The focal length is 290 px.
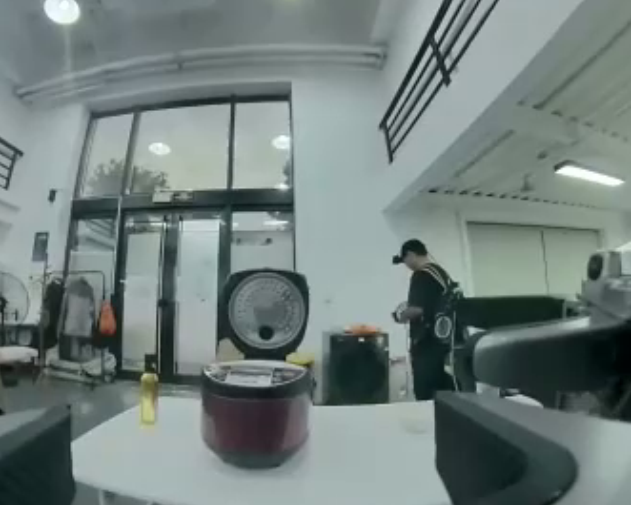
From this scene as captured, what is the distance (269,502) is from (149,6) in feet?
16.77

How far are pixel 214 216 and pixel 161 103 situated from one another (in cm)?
236.8

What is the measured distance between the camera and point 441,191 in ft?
12.76

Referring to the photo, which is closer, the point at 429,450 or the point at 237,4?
the point at 429,450

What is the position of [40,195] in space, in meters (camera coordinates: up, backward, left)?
(0.966, -3.265, 4.303)

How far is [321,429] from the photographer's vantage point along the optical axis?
0.75 meters

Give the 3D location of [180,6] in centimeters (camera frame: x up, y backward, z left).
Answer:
(350.8, -301.5, 173.1)

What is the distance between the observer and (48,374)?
284.5cm

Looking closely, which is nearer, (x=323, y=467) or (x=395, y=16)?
(x=323, y=467)

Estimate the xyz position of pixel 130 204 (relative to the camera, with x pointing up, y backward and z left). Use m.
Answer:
(0.736, -3.677, 2.718)

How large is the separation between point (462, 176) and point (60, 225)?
5.67 m

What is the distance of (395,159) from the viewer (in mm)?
3460

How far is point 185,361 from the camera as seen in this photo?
3.46 metres

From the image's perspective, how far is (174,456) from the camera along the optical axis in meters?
0.51

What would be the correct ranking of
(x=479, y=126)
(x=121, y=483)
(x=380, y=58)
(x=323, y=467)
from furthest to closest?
1. (x=380, y=58)
2. (x=479, y=126)
3. (x=323, y=467)
4. (x=121, y=483)

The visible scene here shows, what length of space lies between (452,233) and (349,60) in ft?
9.81

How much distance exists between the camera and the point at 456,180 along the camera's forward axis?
3.52 metres

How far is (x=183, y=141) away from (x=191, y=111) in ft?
2.01

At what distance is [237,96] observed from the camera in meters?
4.27

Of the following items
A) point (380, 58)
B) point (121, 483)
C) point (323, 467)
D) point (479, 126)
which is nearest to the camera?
point (121, 483)

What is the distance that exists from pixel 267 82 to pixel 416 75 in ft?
7.36

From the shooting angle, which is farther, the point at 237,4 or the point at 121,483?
the point at 237,4

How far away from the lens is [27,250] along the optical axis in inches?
121.45
